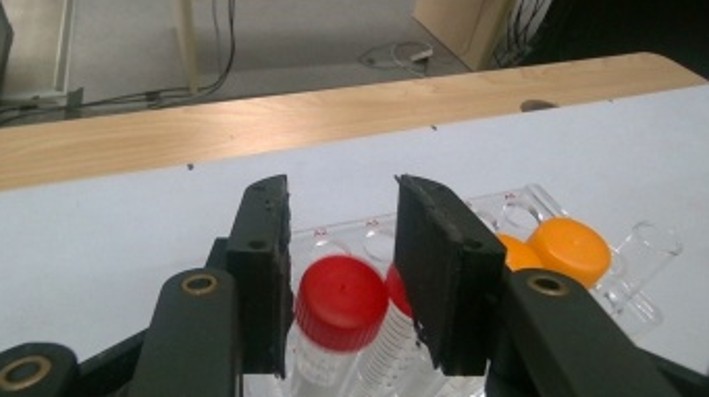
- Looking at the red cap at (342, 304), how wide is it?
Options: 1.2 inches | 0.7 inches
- 0.7 inches
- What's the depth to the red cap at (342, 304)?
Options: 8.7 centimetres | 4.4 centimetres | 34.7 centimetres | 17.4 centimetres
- 8.7 centimetres
